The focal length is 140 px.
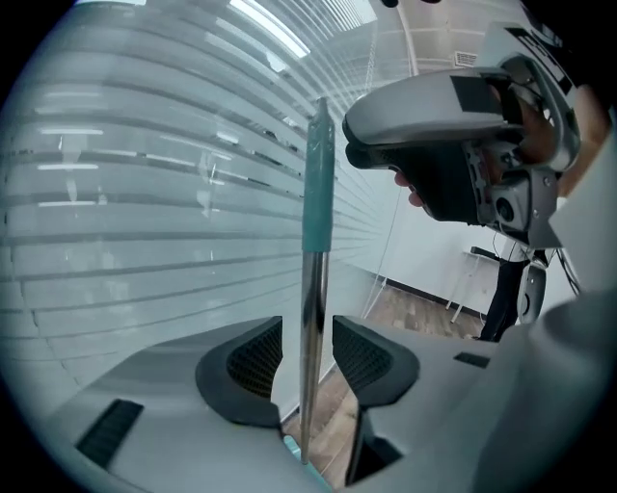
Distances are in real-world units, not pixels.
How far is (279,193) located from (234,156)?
0.213 ft

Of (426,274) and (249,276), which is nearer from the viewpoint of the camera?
(249,276)

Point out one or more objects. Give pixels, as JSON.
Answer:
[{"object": "teal grip", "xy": [318, 184]}]

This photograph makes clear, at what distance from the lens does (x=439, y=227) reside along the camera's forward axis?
4.668 ft

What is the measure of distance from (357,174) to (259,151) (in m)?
0.250

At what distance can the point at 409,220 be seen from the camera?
155.2 cm

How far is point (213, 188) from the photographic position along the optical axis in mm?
104

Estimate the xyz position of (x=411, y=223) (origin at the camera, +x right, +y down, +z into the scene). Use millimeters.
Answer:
(1231, -271, 1547)

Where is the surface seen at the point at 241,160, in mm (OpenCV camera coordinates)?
(-62, -79, 115)

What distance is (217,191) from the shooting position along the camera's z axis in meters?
0.108

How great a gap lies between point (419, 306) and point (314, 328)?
75.36 inches

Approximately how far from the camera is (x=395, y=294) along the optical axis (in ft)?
5.055

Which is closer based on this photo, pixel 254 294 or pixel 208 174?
pixel 208 174

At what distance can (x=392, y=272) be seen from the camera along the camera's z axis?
1691 mm

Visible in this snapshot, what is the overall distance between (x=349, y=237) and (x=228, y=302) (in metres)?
0.316

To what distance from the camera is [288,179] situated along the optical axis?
6.64 inches

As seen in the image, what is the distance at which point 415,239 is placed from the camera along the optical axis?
1551 mm

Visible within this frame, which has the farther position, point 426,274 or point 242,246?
point 426,274
